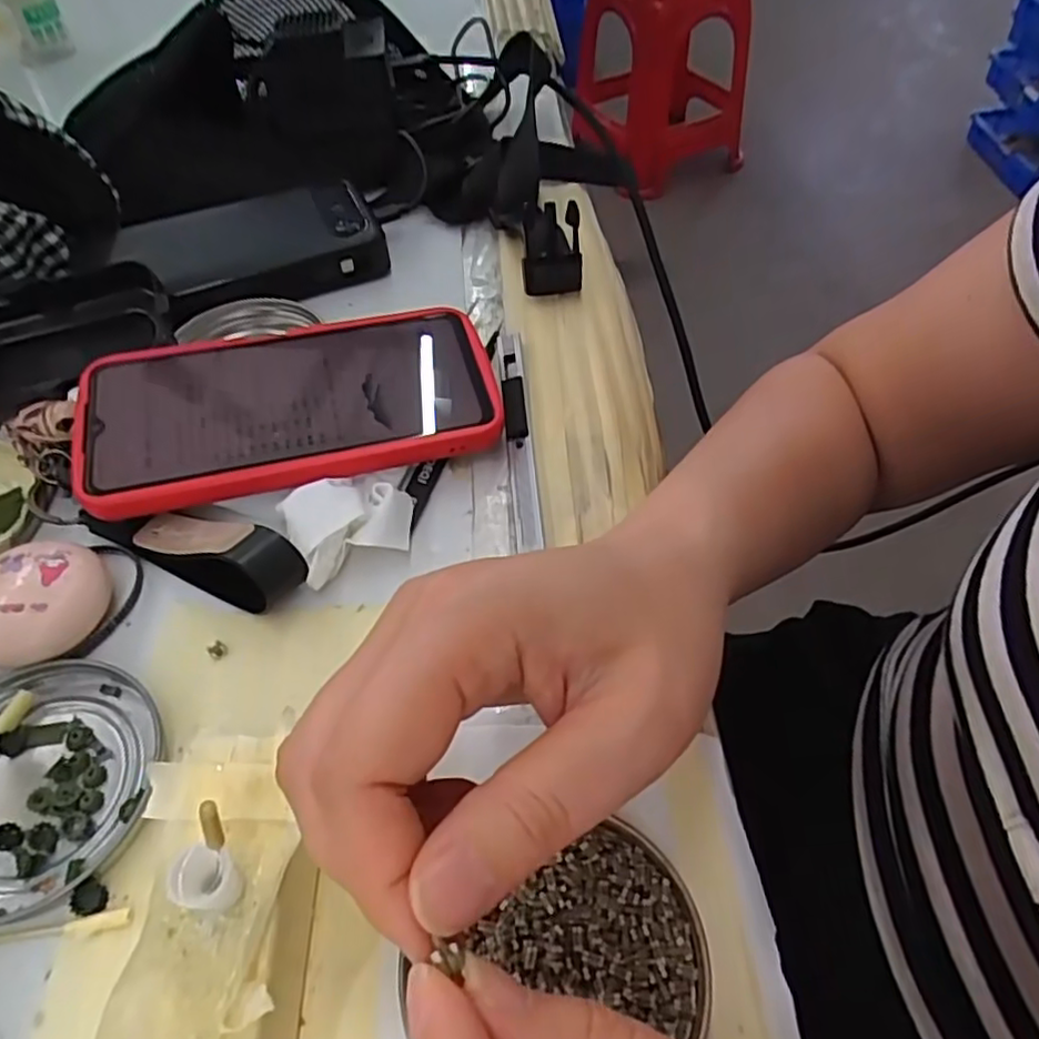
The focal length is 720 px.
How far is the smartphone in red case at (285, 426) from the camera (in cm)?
30.3
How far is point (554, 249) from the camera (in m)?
0.358
